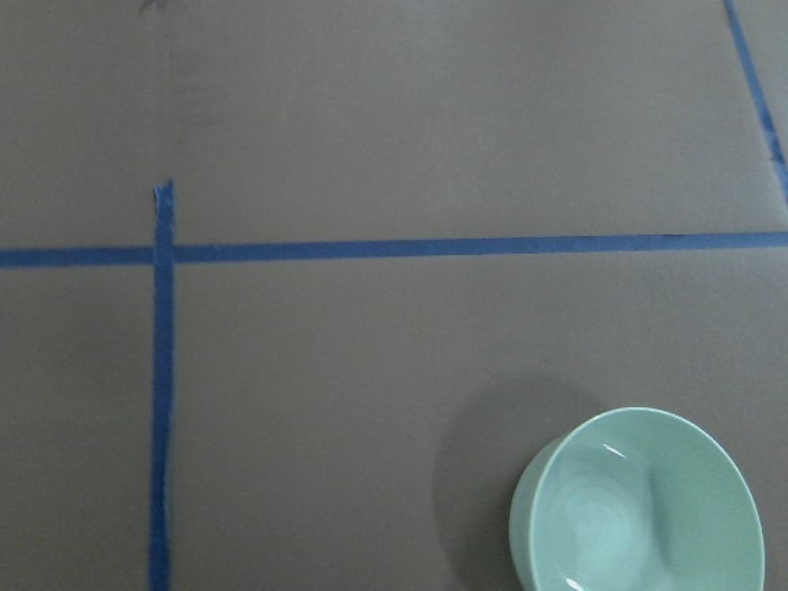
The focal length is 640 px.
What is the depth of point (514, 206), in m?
0.374
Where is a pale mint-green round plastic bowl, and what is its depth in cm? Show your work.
Position in the image: (633, 502)
Edge pixels: (514, 499), (751, 499)
Size in pixels = 751 - 514 = 237 px
Real size ≈ 11.7 cm
Distance from the camera = focal length × real size / size in pixels = 640 × 11.7 / 237 = 31.6 cm
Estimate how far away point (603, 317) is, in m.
0.366
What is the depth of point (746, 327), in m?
0.384
